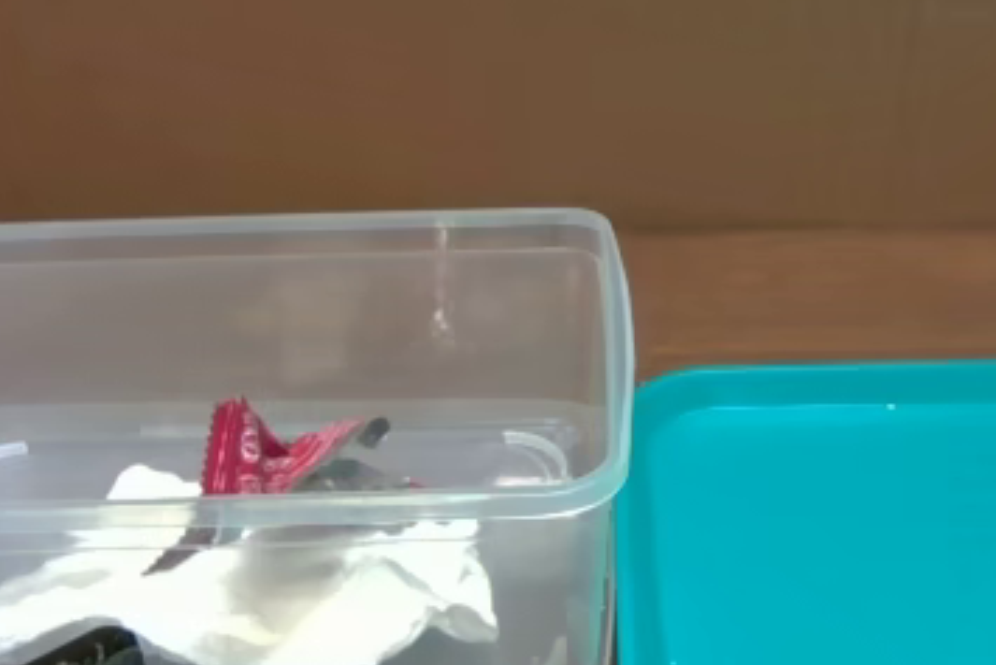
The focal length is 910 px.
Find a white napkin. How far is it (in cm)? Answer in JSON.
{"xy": [262, 610], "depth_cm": 27.2}
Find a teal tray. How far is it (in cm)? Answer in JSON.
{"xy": [904, 520], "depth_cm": 35.8}
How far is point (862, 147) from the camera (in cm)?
58.3
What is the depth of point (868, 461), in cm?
39.1
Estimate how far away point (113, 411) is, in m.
0.415
